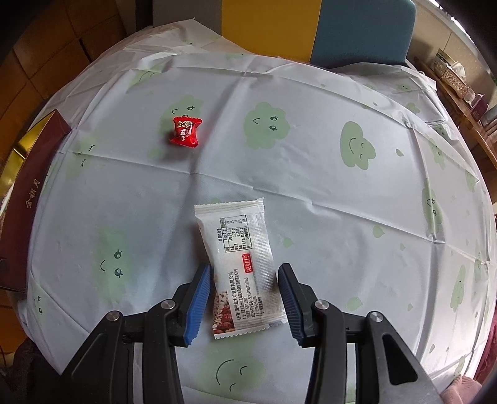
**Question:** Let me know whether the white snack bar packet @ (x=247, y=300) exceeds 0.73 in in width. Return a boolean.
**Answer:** true

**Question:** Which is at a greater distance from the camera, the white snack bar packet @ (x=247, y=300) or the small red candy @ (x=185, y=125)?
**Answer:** small red candy

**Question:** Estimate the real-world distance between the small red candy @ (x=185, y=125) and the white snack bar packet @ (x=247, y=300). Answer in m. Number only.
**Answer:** 0.154

